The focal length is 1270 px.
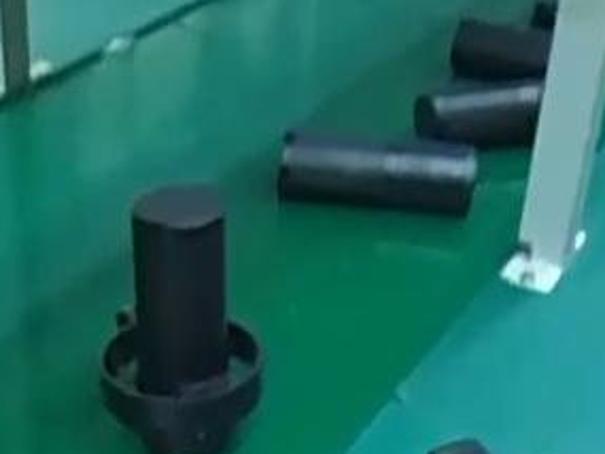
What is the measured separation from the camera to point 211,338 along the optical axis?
0.765 m

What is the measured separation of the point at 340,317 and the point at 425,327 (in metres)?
0.084

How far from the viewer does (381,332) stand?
107.3 centimetres

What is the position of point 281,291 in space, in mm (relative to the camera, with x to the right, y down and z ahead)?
(-17, 52, 1017)

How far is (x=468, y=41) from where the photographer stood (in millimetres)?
1373

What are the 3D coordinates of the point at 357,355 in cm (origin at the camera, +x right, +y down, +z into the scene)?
(4.7, 10.8, 107.1)

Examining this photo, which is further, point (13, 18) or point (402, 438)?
point (13, 18)

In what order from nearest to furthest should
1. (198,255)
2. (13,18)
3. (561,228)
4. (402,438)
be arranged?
(198,255) < (402,438) < (561,228) < (13,18)

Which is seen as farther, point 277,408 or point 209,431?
point 277,408

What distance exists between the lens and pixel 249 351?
0.797 metres

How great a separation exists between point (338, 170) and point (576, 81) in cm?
21.4

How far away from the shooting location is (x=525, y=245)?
998mm

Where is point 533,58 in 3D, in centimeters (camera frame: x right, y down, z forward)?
(25.4, -18.5, 139.2)

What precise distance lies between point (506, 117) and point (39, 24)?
77.3cm

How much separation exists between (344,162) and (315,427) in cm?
22.4

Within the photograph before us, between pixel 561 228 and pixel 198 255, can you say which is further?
pixel 561 228

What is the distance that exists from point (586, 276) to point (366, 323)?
0.186 meters

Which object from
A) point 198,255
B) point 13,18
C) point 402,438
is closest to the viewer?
point 198,255

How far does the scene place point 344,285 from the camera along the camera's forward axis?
3.436 feet

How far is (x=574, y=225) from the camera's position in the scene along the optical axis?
101.6 cm

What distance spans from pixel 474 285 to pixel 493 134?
0.844 ft

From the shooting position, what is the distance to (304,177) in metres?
1.070

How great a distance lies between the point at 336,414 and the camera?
1072mm
